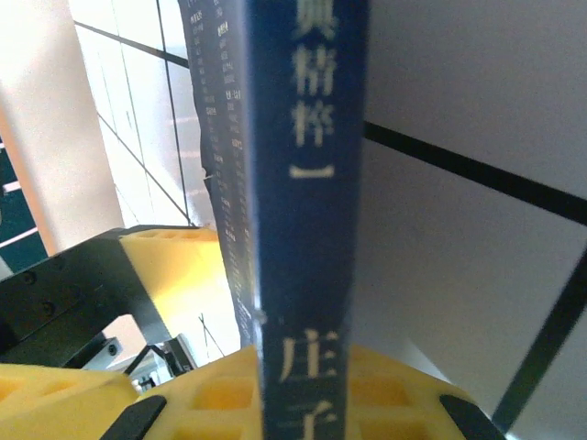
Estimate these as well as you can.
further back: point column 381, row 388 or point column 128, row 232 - point column 128, row 232
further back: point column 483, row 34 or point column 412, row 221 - point column 412, row 221
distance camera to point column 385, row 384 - 7 cm
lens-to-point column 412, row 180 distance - 8 cm
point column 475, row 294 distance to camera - 7 cm
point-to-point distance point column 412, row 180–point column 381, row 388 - 4 cm
